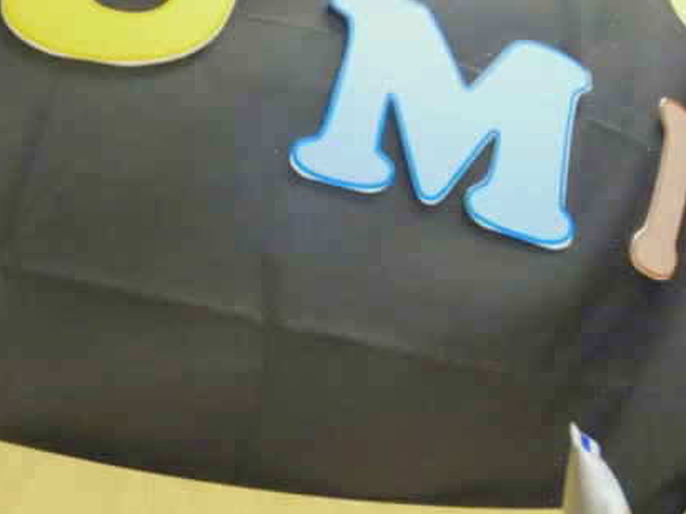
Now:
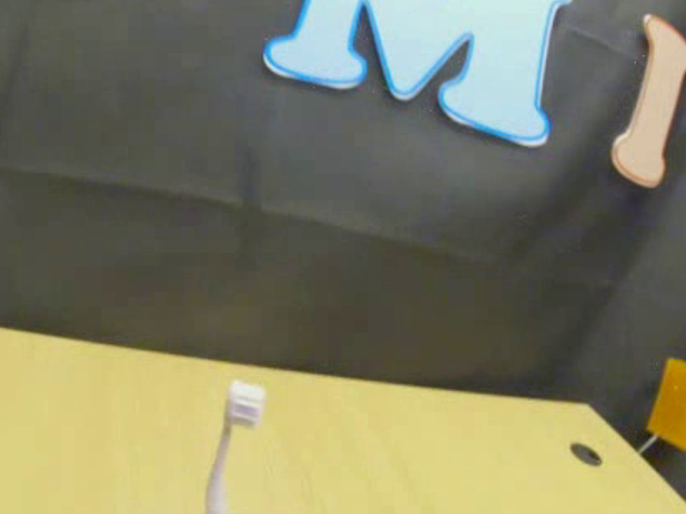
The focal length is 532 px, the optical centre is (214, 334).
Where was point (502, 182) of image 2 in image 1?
[526, 288]
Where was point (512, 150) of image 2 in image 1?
[536, 254]
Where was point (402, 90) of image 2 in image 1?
[429, 194]
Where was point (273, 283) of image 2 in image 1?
[293, 400]
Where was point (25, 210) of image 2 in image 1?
[32, 312]
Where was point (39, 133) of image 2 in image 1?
[51, 230]
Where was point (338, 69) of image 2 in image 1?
[366, 171]
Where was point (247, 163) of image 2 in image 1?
[270, 273]
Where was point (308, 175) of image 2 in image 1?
[333, 286]
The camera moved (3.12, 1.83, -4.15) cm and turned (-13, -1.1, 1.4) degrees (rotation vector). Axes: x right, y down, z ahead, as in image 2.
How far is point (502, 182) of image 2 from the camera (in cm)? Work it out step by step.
Same point in image 1: (526, 288)
Lens distortion: too large to triangulate
Depth ~ 61.9 cm
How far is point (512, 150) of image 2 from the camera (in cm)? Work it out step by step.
Same point in image 1: (536, 254)
Lens distortion: too large to triangulate
Depth ~ 59.6 cm
